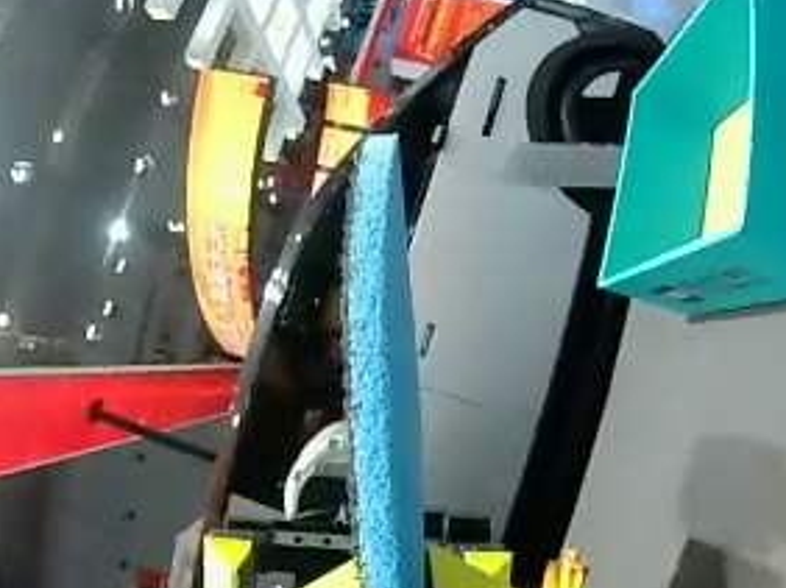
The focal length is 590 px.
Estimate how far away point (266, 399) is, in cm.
278.2
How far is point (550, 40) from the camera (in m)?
2.705
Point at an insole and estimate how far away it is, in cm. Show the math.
Position in the image: (386, 480)
Endpoints: (358, 548), (425, 542)
Size in pixels = √((425 - 358)² + (548 - 542)²) = 67 px
Real size ≈ 1.1 cm
Distance from the camera = focal length · real size / size in pixels = 590 · 1.1 / 67 = 9.7 cm
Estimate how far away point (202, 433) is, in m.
7.403
